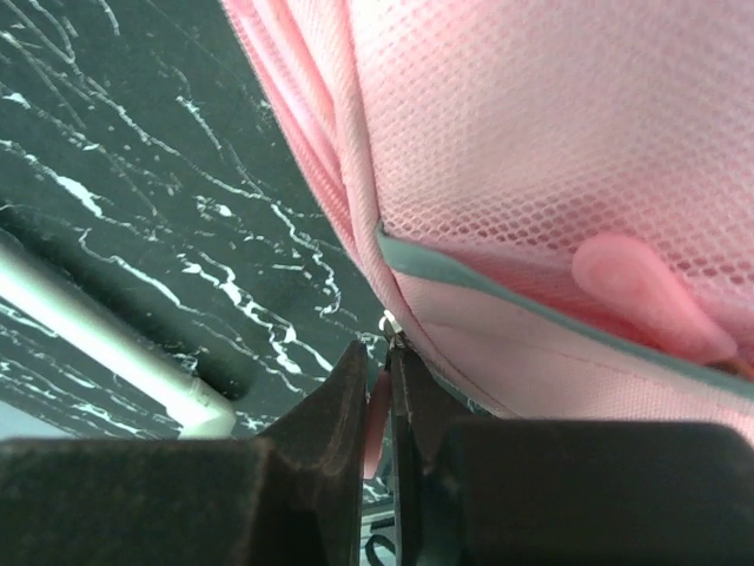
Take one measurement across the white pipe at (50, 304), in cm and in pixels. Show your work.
Actual span ~ 3.0 cm
Edges: (38, 322), (67, 282)
Span in pixels = sqrt((67 - 38)**2 + (322 - 282)**2) = 49 px
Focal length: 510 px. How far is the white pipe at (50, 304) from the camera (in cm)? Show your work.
Distance = focal length * actual span / span in pixels = 510 * 3.0 / 49 = 31.2 cm
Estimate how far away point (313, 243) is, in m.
0.260
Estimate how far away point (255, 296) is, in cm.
30.3
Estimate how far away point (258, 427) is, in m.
0.433
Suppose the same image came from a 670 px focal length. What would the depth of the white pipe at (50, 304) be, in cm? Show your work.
Distance = focal length * actual span / span in pixels = 670 * 3.0 / 49 = 41.0 cm
